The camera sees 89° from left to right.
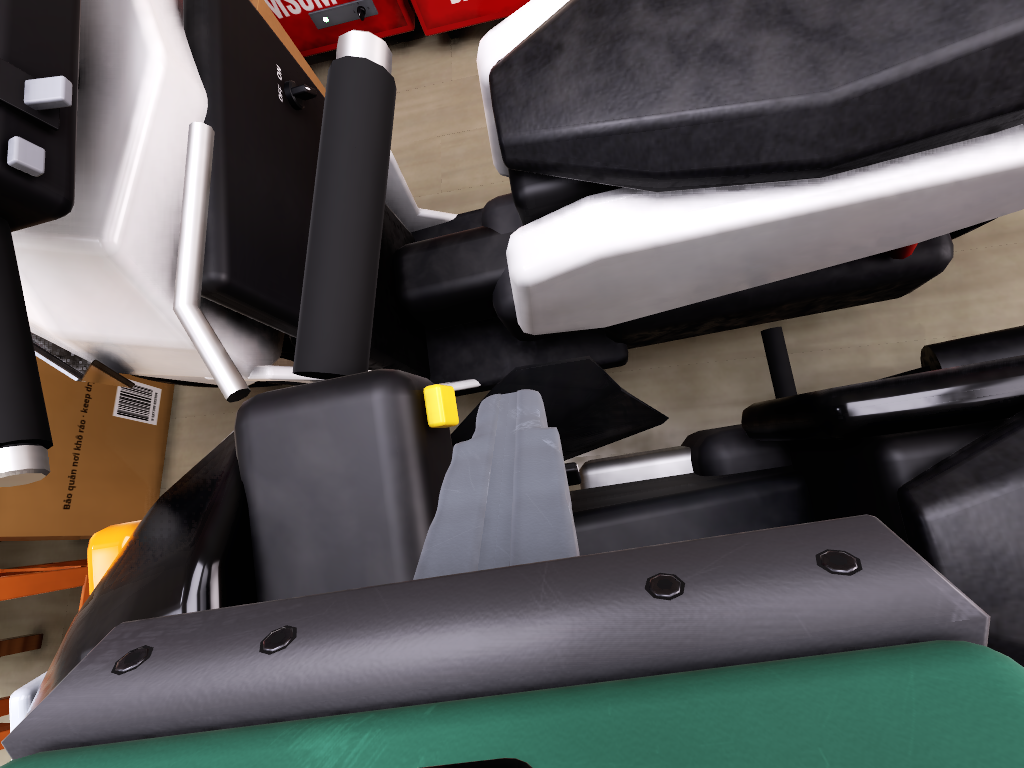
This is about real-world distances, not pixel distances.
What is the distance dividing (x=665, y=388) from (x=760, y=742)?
46.93 inches

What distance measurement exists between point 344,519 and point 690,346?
3.653 ft

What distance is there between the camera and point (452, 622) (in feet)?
0.21

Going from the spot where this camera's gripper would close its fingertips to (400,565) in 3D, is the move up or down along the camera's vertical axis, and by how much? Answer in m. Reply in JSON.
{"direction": "down", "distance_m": 0.056}

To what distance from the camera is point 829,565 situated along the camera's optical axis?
6.2cm

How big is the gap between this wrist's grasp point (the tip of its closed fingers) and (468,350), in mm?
866

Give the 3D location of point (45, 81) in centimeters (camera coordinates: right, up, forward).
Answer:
(-29.1, 18.9, 32.6)

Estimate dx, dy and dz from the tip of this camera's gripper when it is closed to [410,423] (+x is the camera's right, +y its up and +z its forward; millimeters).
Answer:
(-43, -2, 27)

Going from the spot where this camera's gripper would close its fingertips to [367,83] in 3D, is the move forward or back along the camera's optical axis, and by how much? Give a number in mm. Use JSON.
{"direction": "forward", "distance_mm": 68}

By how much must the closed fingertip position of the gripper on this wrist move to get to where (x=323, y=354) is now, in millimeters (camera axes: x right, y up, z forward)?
(-86, 27, 51)

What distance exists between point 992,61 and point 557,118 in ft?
1.18

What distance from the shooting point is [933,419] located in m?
0.45

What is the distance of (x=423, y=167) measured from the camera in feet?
4.92

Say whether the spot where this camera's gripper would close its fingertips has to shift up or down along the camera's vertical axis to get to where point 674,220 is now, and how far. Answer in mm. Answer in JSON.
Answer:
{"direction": "up", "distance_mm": 181}

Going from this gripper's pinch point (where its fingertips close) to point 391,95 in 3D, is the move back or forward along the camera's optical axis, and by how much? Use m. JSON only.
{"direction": "forward", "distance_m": 0.079}

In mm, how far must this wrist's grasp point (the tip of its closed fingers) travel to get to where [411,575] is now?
73

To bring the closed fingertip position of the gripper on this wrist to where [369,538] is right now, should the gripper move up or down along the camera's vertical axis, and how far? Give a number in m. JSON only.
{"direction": "down", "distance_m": 0.046}

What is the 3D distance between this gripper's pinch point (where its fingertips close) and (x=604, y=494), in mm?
571

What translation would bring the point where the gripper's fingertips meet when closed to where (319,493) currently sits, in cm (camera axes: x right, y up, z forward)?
(-7.8, -3.0, 2.4)

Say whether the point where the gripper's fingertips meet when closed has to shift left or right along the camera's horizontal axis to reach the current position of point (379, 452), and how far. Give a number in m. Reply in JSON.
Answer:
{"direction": "left", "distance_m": 0.054}
